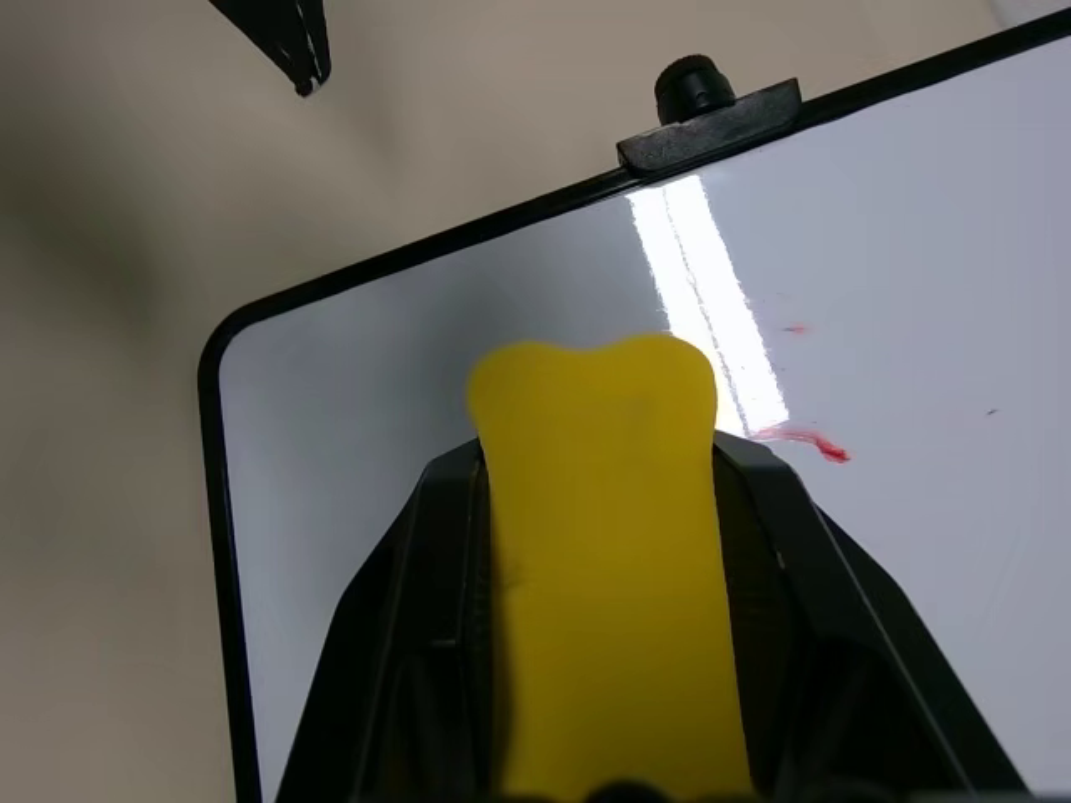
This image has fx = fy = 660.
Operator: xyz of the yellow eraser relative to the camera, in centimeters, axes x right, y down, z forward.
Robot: [1.0, 1.7, 8.4]
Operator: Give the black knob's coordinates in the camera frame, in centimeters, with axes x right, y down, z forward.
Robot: [3.0, -5.8, 11.9]
